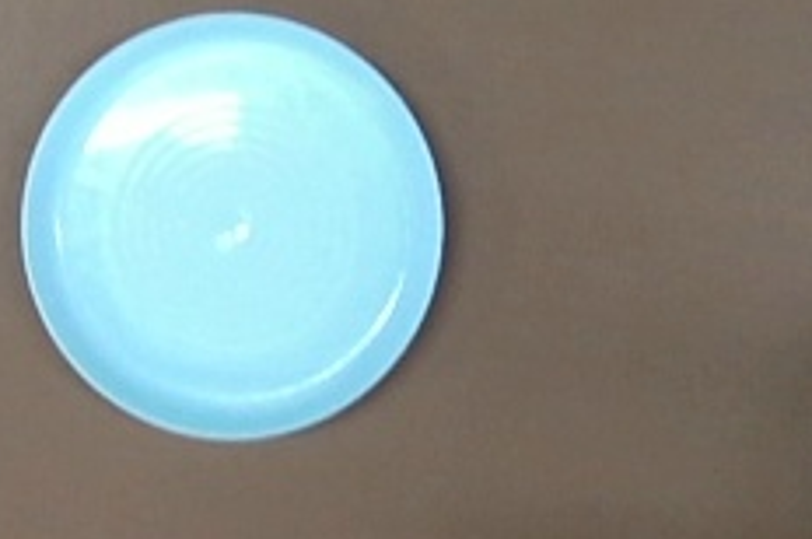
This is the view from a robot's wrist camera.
Query: Determine whether the blue plate is narrower than 10 centimeters. Write 1 for yes and 0 for no.
Result: 0
Query: How far from the camera would you say the blue plate is?
Result: Approximately 60.8 centimeters.
